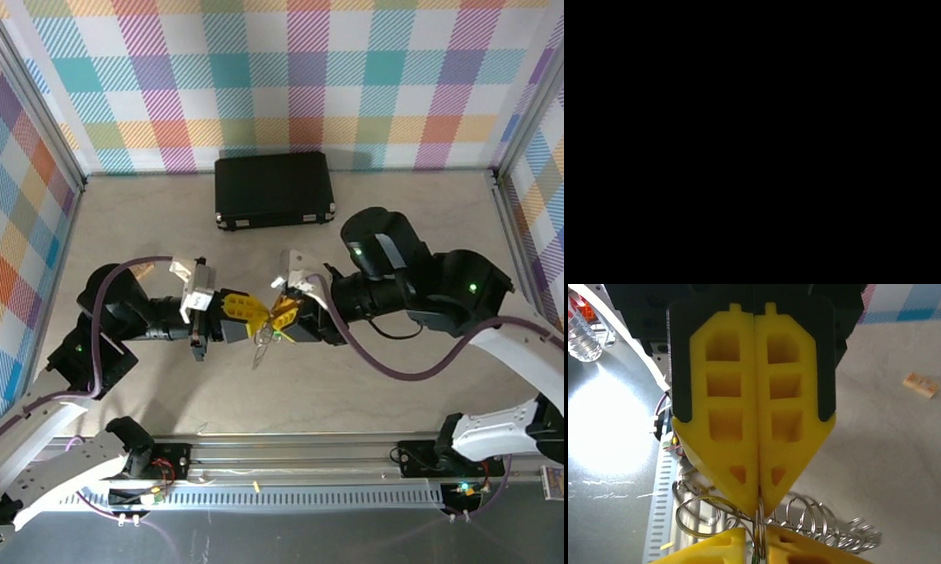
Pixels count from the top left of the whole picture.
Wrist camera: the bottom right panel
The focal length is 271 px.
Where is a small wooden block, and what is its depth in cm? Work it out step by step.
Location: (920, 385)
Edges: (907, 377), (936, 392)
Apparent span = √((936 - 907)² + (392 - 377)²) = 33 px
True span ≈ 6.2 cm
Distance = focal length · true span / apparent span = 271 · 6.2 / 33 = 50.9 cm
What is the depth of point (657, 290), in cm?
9.5
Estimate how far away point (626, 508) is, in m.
0.475
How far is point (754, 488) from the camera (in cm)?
8.2
